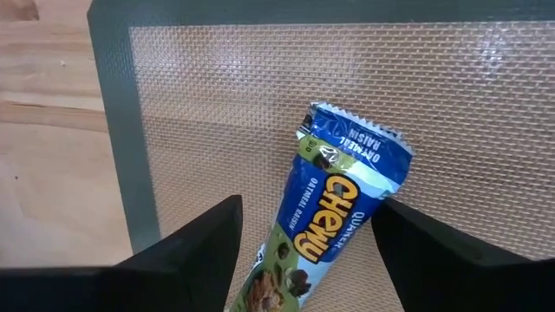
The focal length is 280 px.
> depth from camera for the spot at pixel column 63, row 216
Report lengths in millimeters. Just the number.
189
> Give me the range from the camera to the spot at pixel column 248, row 189. Report lengths in millimeters. Just the number.
129
> the depth at the spot at pixel column 331, row 198, in millimeters? Just the number.
95
> how far away is the spot at pixel column 193, row 142 from the camera in this shot
Report lengths in millimeters. Just the number.
132
> Quick check: how far is the spot at pixel column 331, row 198 from the spot at pixel column 248, row 189, in millimeters? Just the number.
47
> Which of the spot at pixel column 91, row 176 and the spot at pixel column 247, row 236 is the camera farther from?
spot at pixel column 91, row 176
> Depth of the spot at pixel column 492, row 74 from the viewer, in millimeters? Just the number.
85
